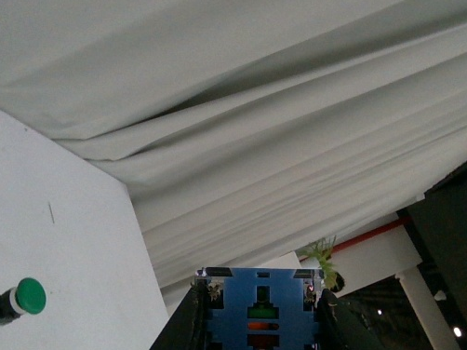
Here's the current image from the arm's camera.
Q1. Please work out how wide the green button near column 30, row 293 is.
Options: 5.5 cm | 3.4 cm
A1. 3.4 cm

